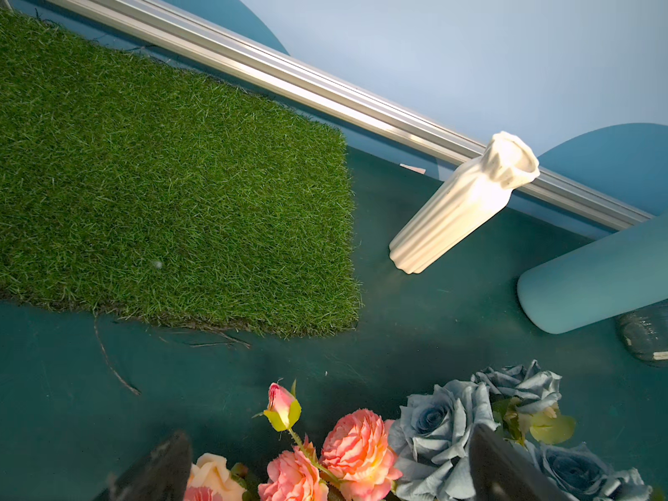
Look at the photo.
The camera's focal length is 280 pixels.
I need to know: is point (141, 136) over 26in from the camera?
No
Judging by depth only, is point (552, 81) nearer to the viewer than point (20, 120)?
No
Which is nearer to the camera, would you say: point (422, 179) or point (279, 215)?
Point (279, 215)
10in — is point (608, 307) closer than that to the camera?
No
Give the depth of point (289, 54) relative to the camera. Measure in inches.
14.9in
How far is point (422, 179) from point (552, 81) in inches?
7.3in
